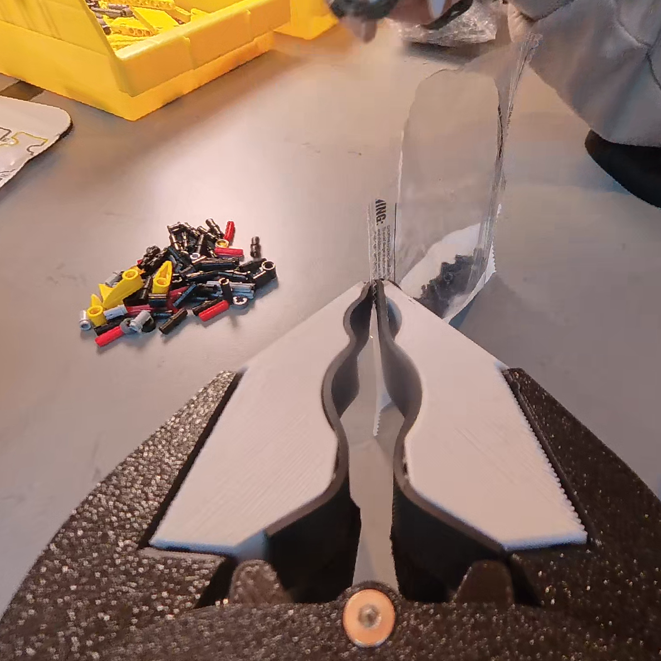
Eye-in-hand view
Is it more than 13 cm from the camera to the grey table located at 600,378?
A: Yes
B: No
A
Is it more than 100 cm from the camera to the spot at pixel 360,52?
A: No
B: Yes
A
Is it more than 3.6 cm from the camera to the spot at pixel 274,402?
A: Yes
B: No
A
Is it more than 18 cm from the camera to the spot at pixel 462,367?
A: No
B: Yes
A
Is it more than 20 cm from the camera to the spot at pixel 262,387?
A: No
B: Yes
A
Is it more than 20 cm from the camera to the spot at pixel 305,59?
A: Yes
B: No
A
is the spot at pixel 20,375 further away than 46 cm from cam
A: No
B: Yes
A
